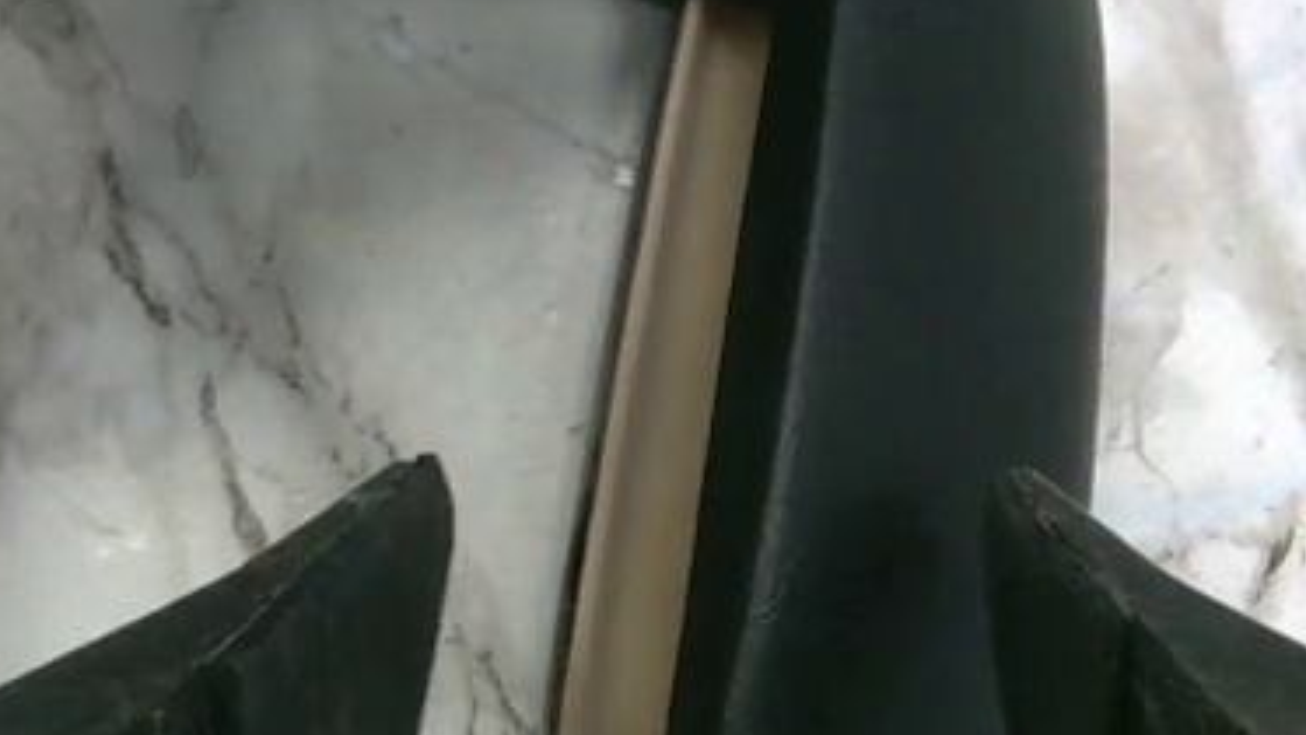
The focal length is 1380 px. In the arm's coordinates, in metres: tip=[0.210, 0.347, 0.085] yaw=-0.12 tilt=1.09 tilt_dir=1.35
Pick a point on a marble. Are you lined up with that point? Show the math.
Marble: at (180, 236)
Spot straight below the gripper: (687, 520)
Gap right in the picture ≈ -0.075 m
Gap up in the picture ≈ 0.049 m
Picture right, in the arm's axes = (cos(yaw), sin(yaw)) = (cos(-0.12), sin(-0.12)) = (0.993, -0.120)
Picture up, in the arm's axes = (-sin(yaw), cos(yaw)) = (0.120, 0.993)
Move = gap right × picture right + gap up × picture up = -0.075 × (0.993, -0.120) + 0.049 × (0.120, 0.993) = (-0.069, 0.058) m
New position = tip + move = (0.210, 0.347) + (-0.069, 0.058) = (0.141, 0.405) m
Distance to move = √((-0.069)² + 0.058²) = 0.090 m
Lined up (within 0.02 m)? 0.090 ≥ 0.02, so no
